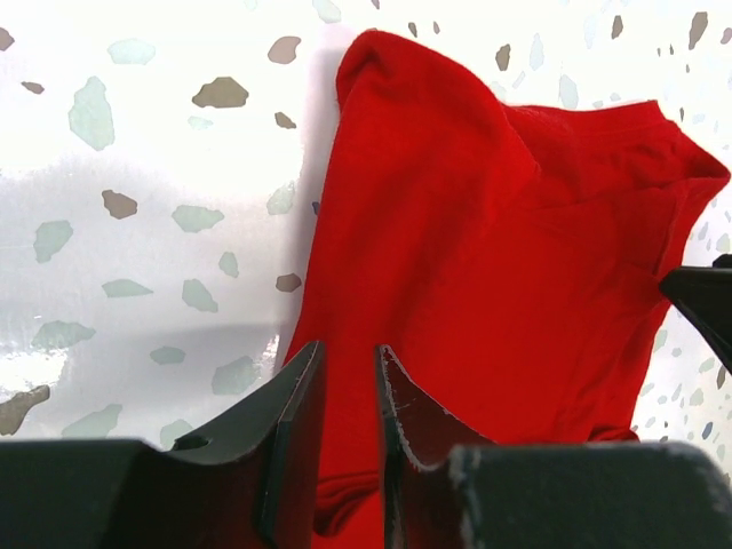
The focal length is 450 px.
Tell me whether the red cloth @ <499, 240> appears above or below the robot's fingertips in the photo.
above

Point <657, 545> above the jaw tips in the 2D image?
no

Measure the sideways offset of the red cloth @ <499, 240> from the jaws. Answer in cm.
right by 7.1 centimeters

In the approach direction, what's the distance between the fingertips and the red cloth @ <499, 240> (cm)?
7.9 centimeters

